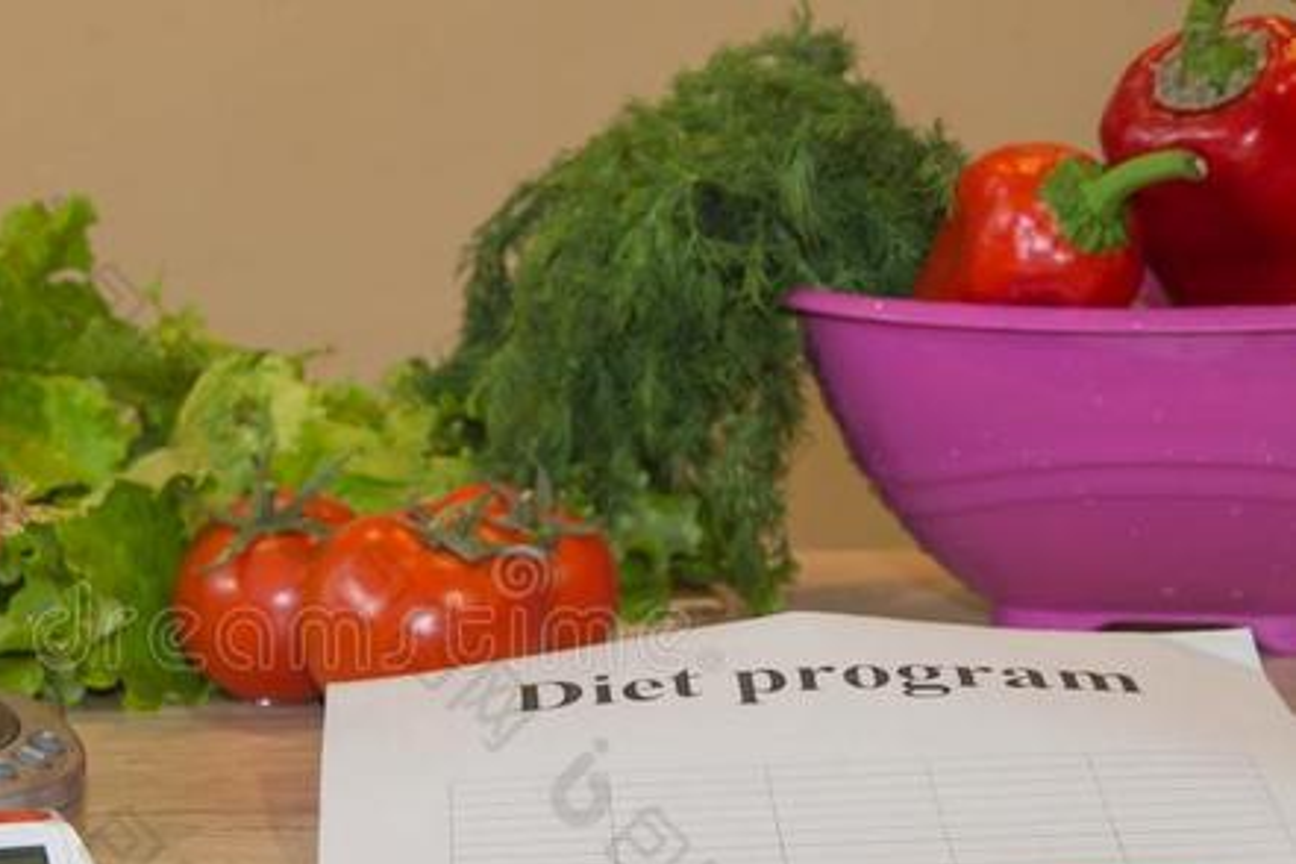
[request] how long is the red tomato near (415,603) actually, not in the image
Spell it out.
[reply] six centimetres
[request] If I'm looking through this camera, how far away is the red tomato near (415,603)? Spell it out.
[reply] ninety-four centimetres
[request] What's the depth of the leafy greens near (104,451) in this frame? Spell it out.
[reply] one hundred two centimetres
